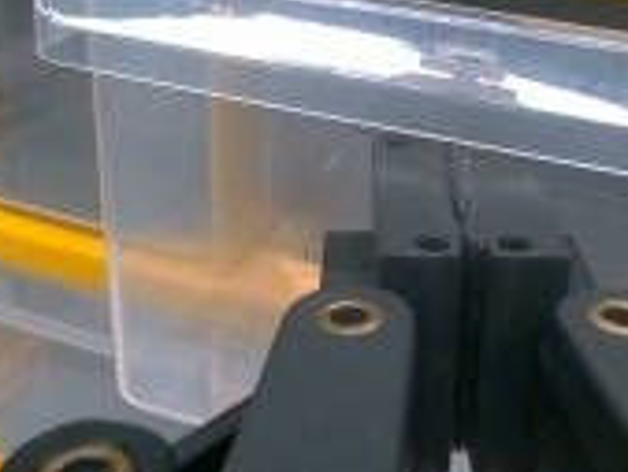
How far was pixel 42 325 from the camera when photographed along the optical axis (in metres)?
0.213

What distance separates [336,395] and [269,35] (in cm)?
4.6

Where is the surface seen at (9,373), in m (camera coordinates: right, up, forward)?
(-0.089, -0.040, 0.249)

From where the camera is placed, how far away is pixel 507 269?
0.267 ft

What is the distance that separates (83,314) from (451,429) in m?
0.143

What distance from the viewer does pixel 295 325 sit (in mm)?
74

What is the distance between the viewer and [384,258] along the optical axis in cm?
8.3

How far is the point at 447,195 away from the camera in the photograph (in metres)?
0.095

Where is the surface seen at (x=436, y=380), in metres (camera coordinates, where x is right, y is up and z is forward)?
(0.013, -0.015, 0.086)

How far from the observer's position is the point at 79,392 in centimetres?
24.0

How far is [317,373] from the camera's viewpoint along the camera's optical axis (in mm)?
68

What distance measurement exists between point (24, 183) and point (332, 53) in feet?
0.460

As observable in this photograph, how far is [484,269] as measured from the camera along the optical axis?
8.2cm

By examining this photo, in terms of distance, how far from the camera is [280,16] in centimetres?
9.2

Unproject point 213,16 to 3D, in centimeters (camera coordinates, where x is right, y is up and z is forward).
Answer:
(-1.2, 2.6, 9.4)
